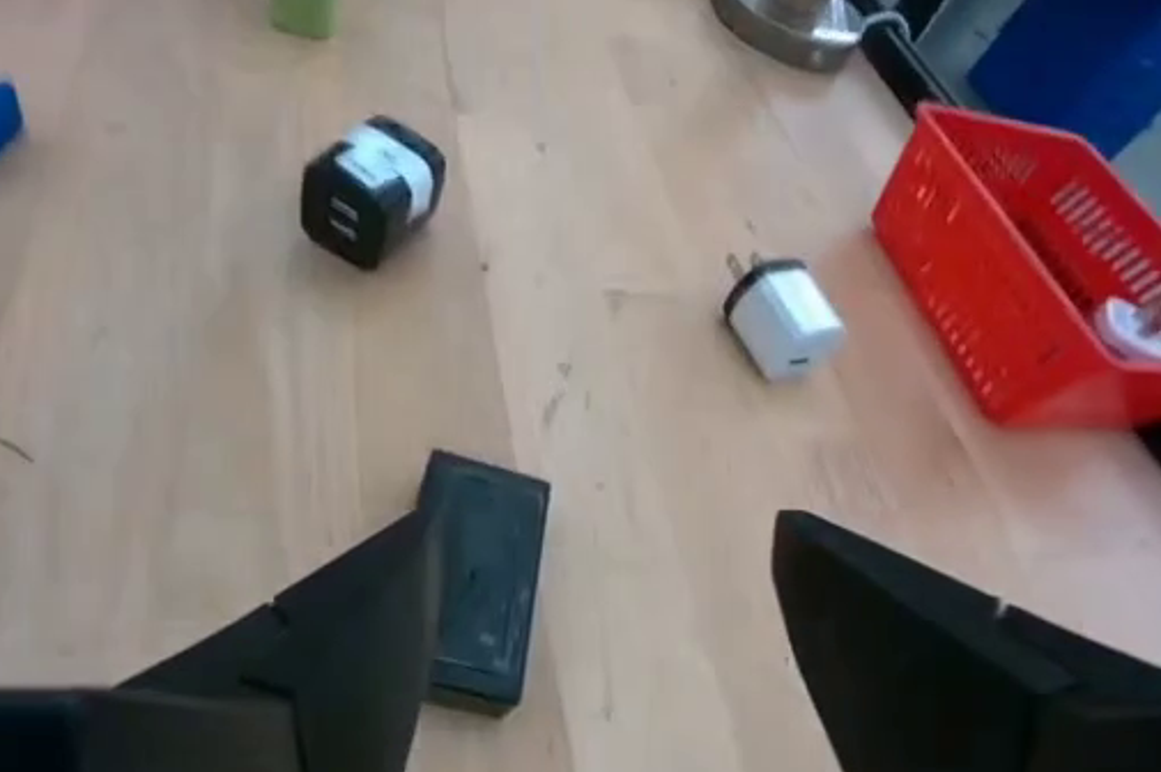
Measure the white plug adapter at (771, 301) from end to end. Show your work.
True span: about 4.3 cm
Opposite edges: (749, 266), (811, 366)
Span in the image = sqrt((811 - 749)^2 + (366 - 266)^2) = 118 px
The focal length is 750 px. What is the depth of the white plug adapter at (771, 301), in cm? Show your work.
Distance from the camera = focal length * true span / span in the image = 750 * 4.3 / 118 = 27.3 cm
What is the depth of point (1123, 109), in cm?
249.3
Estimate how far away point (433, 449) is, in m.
0.220
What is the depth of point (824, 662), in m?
0.088
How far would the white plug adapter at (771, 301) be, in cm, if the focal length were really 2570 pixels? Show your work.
Distance from the camera = focal length * true span / span in the image = 2570 * 4.3 / 118 = 93.7 cm
